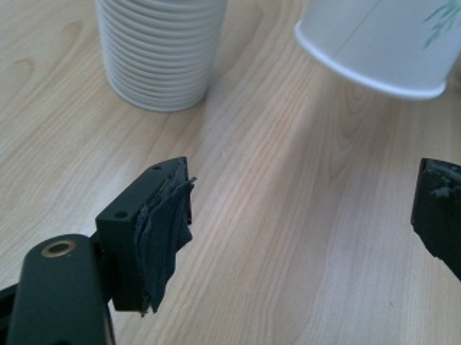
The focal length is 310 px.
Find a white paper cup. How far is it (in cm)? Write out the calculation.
Position in the image: (391, 42)
Edges: (306, 49), (460, 49)
Apparent size = 460 - 306 = 154 px
True size ~ 5.9 cm
Depth = focal length * true size / apparent size = 310 * 5.9 / 154 = 11.9 cm
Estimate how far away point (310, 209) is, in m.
0.22
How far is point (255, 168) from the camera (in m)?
0.22
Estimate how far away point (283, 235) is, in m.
0.20
